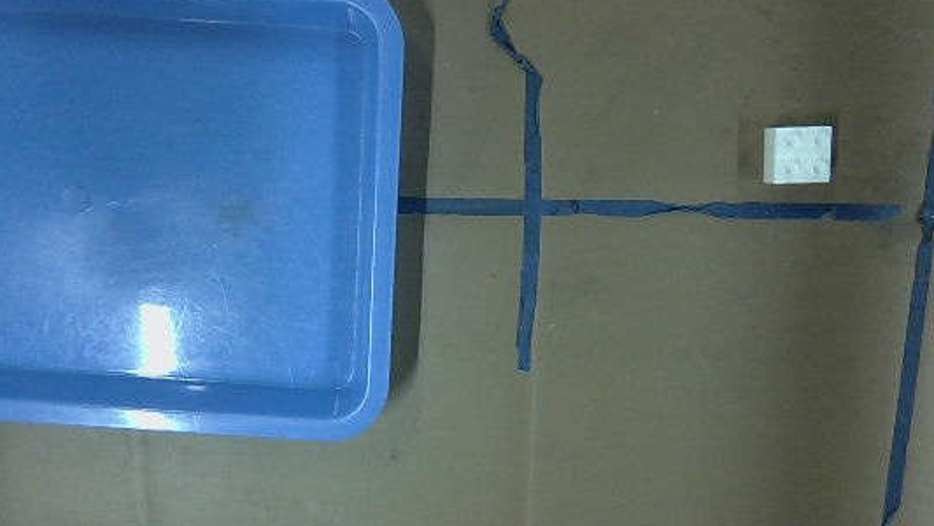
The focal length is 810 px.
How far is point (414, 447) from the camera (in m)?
0.52
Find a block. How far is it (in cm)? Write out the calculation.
Position in the image: (796, 151)
Edges: (764, 155), (831, 155)
Size in the image = 831 − 764 = 67 px
Real size ≈ 3.6 cm
Distance from the camera = focal length × real size / size in the image = 810 × 3.6 / 67 = 43.5 cm
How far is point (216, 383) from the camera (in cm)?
50.8
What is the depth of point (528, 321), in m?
0.50
